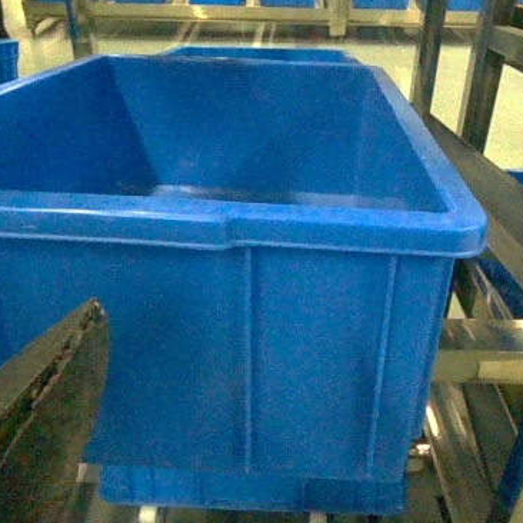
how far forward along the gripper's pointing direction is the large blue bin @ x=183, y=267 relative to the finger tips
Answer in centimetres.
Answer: 13.7 centimetres.
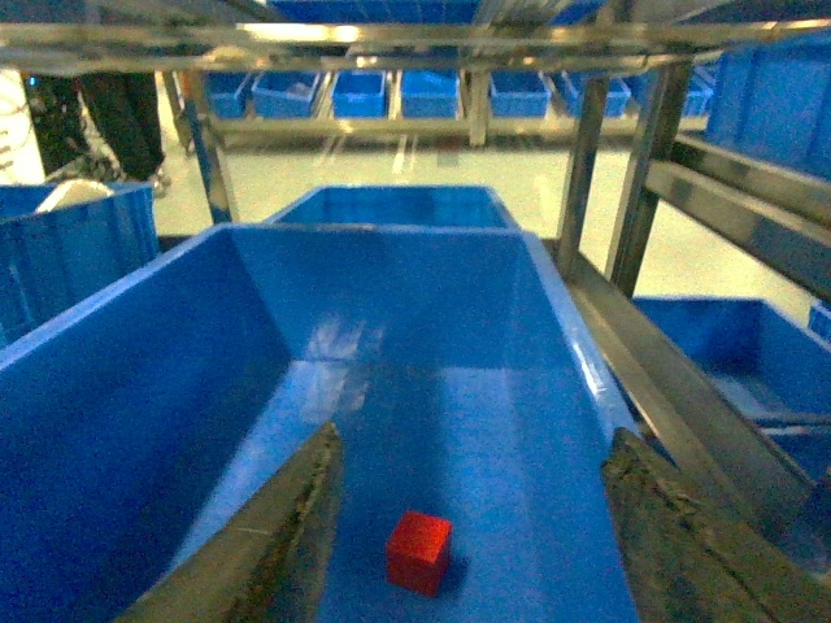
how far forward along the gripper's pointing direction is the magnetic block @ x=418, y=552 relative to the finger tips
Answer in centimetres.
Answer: 13.7 centimetres.
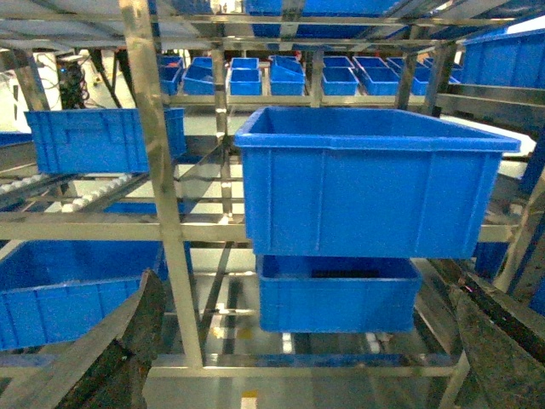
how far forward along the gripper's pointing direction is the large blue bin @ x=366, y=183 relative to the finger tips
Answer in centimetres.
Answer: 32.1 centimetres.
